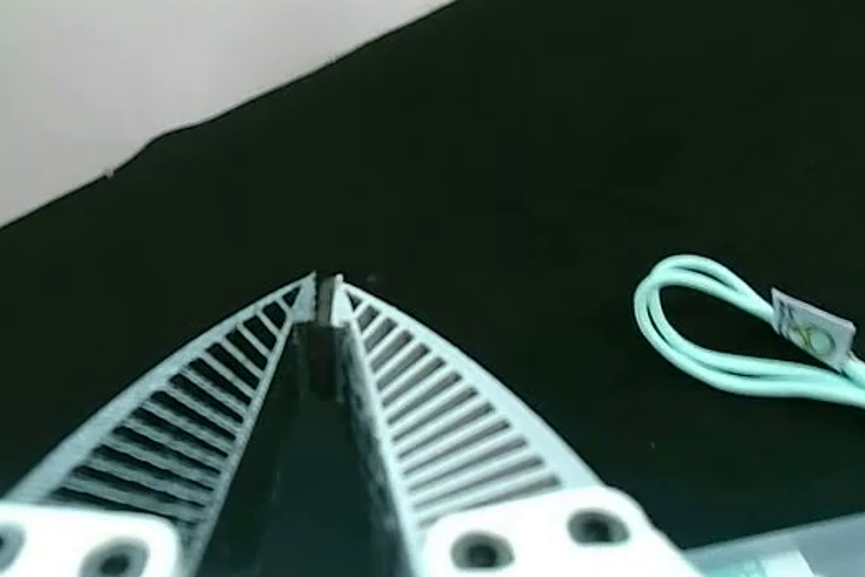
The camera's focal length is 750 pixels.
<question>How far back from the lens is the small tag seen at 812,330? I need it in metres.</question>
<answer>0.285 metres</answer>
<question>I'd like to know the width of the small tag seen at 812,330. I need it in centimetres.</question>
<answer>1.6 centimetres</answer>
